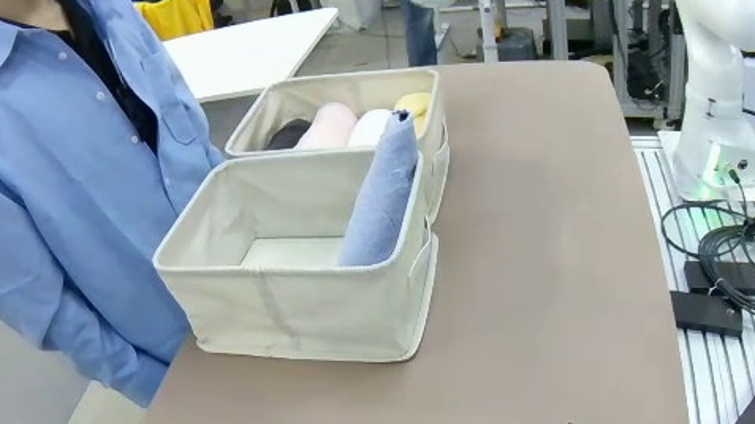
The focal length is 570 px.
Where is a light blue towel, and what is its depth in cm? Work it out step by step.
Pixel: (380, 206)
Endpoints: (363, 185), (407, 199)
Size in the image = √((407 − 363)² + (199 − 185)²) = 46 px
Physical size ≈ 5.3 cm
Distance = focal length × physical size / size in the image = 570 × 5.3 / 46 = 65.7 cm
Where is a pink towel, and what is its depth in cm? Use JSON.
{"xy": [334, 121], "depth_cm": 86.3}
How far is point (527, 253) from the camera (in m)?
0.70
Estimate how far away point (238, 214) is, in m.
0.79
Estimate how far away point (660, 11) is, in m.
2.27
